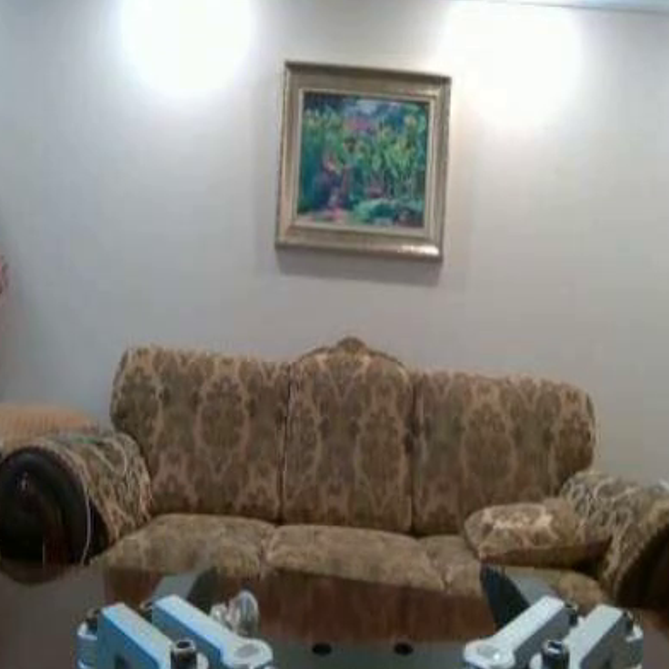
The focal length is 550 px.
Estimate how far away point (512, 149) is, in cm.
263.3
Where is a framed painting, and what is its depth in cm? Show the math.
Location: (360, 159)
Edges: (280, 157), (446, 165)
Apparent size = sqrt((446 - 280)^2 + (165 - 157)^2) = 166 px
Physical size ≈ 78.4 cm
Depth = focal length * physical size / apparent size = 550 * 78.4 / 166 = 259.8 cm
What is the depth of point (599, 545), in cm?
178.5
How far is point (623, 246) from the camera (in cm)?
262.7
